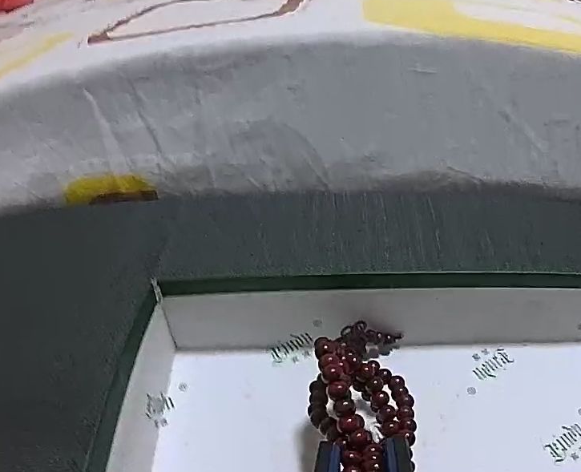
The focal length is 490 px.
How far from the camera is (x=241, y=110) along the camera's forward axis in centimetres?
33.3

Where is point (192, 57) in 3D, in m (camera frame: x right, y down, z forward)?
(-0.071, -0.129, 0.331)

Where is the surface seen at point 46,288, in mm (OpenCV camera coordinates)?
(-140, 23, 255)

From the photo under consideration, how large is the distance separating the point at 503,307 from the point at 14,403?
8.30 inches

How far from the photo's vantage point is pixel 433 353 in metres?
0.179

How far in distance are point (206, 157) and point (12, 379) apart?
0.199 meters

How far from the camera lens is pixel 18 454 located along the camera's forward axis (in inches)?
6.44

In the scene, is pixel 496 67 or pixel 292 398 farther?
pixel 496 67

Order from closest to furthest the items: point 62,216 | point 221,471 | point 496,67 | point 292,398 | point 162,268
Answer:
1. point 221,471
2. point 292,398
3. point 162,268
4. point 496,67
5. point 62,216

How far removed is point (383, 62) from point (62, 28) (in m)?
0.483

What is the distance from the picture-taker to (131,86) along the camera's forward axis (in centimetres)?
33.8

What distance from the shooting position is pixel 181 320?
0.597ft

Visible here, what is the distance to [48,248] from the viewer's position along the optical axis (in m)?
0.293

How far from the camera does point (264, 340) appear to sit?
0.185 metres

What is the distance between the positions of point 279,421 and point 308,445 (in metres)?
0.014

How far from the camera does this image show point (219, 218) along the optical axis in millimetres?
303

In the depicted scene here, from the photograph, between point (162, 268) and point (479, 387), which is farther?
point (162, 268)
